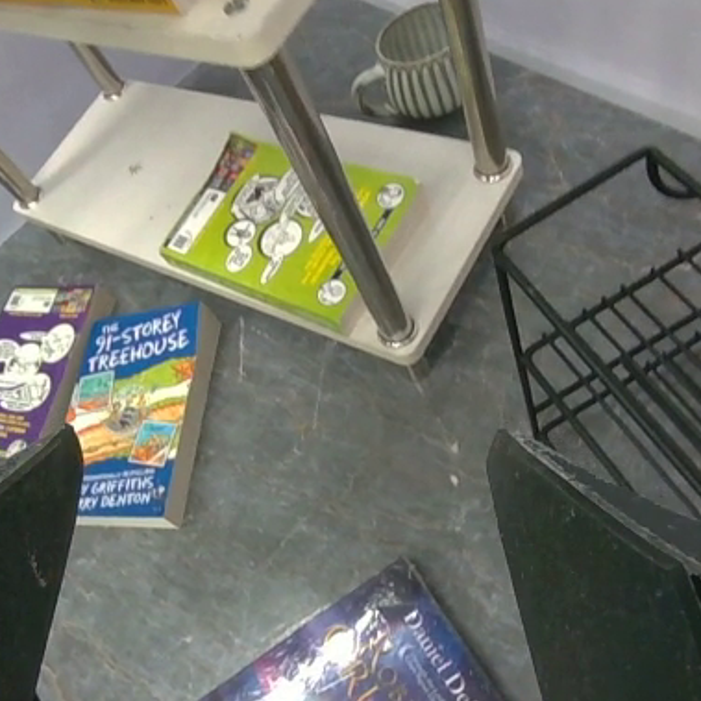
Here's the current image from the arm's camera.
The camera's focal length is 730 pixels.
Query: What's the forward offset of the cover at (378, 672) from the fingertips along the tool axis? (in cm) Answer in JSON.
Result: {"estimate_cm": 6.4}
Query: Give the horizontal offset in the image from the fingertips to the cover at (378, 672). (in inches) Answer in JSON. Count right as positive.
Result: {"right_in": 2.2}
